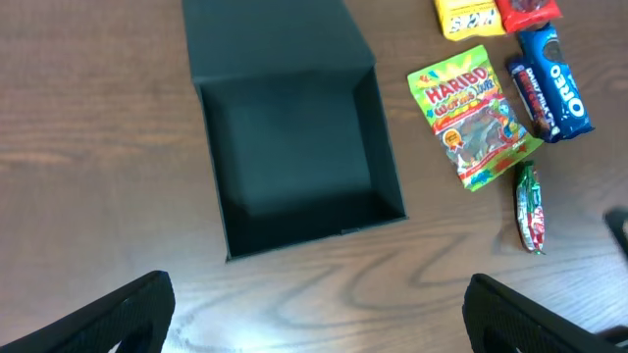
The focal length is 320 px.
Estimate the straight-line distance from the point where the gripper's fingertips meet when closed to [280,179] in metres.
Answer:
0.313

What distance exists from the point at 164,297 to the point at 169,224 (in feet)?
1.008

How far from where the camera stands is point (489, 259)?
46.1cm

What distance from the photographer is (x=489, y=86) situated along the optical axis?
1.533 ft

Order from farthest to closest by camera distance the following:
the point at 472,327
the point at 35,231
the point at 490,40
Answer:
the point at 490,40, the point at 35,231, the point at 472,327

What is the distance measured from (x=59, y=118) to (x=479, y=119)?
0.533 m

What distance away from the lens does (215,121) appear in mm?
391

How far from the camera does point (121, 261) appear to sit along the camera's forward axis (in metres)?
0.356

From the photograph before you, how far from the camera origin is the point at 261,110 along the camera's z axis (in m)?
0.401

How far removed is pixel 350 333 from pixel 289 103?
304 millimetres

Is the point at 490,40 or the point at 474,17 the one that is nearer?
the point at 474,17

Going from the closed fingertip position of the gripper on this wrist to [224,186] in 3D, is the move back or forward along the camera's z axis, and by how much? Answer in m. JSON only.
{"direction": "forward", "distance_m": 0.292}

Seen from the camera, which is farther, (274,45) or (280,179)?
(280,179)

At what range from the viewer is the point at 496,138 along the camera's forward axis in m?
0.456

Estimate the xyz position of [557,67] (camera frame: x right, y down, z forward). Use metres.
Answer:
(0.364, -0.165, 0.474)

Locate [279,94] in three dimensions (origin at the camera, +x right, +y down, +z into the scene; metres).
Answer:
(-0.044, -0.097, 0.377)

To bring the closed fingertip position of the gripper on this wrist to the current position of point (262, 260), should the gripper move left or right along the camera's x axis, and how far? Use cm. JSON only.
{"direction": "left", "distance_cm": 6.5}

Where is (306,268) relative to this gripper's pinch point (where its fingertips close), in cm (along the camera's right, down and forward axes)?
(-1.1, 8.1, 30.6)

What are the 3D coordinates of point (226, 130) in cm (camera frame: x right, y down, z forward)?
(-11.1, -5.7, 39.4)

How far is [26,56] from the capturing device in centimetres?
35.4

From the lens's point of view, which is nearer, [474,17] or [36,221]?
[36,221]

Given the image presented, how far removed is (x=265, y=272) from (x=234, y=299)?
0.048 meters

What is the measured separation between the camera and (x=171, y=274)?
36.6 centimetres

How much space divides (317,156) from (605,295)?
515mm

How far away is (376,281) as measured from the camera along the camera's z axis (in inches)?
16.54

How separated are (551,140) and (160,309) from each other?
0.564 metres

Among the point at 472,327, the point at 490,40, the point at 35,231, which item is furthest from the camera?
the point at 490,40
